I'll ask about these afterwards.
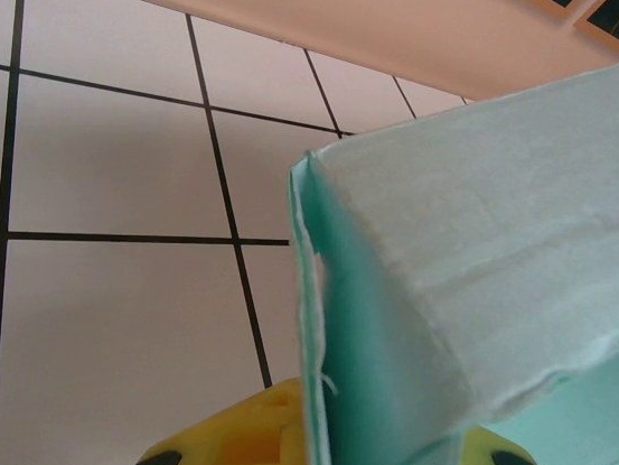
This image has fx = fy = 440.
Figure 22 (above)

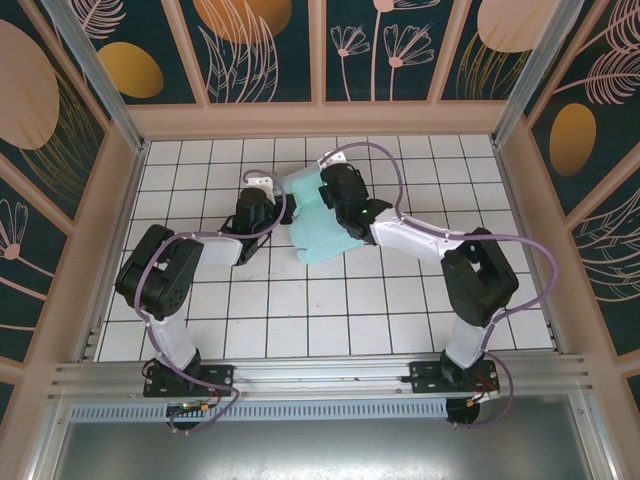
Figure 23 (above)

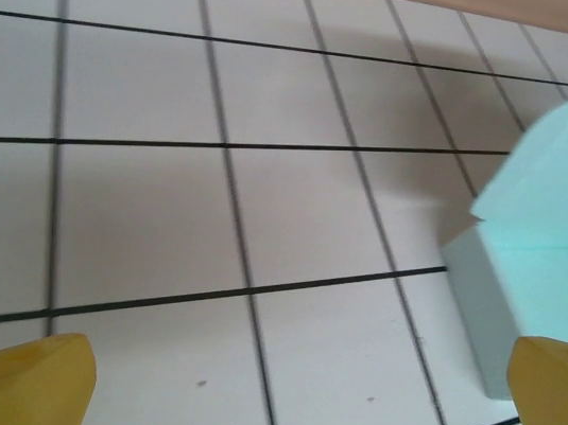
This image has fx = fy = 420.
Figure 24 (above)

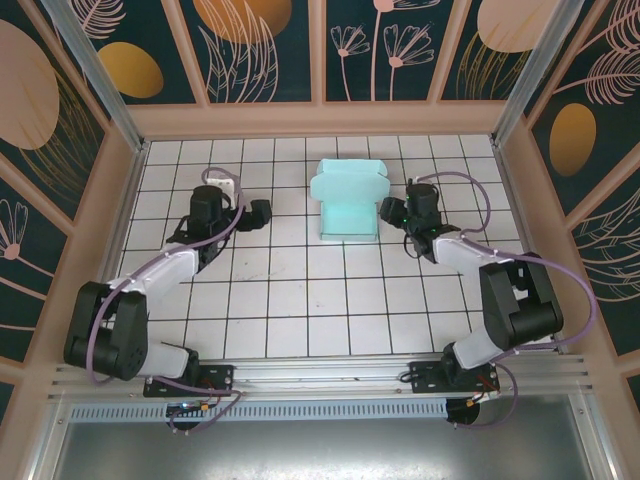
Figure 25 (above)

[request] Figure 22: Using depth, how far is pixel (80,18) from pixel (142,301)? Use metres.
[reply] Roughly 0.193 m.
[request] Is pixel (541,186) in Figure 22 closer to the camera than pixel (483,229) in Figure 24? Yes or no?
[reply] Yes.
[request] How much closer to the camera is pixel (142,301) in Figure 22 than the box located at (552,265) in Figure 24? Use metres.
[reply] 0.137 m.
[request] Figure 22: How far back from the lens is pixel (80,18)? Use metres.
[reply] Roughly 0.274 m.
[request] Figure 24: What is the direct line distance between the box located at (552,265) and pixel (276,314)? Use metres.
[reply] Roughly 0.236 m.
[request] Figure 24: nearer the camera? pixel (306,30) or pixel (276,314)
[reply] Pixel (276,314).
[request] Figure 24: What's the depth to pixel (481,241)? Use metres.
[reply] Roughly 0.263 m.
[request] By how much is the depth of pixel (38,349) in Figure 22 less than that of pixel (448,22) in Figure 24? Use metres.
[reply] 0.288 m.
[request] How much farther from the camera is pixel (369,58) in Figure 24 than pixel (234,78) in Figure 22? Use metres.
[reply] 0.065 m.
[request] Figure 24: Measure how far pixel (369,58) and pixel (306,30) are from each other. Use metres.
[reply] Roughly 0.063 m.
